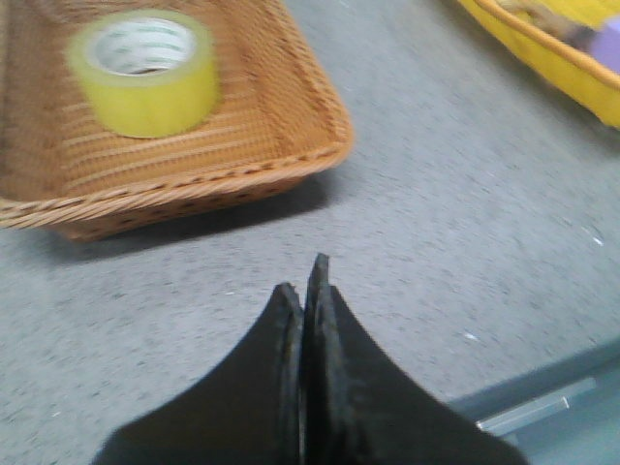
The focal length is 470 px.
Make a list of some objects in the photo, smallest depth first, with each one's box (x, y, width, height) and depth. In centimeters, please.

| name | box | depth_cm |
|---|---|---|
| brown wicker basket | [0, 0, 353, 240] | 39.7 |
| yellow basket | [459, 0, 161, 127] | 40.1 |
| yellow tape roll | [67, 10, 153, 128] | 44.1 |

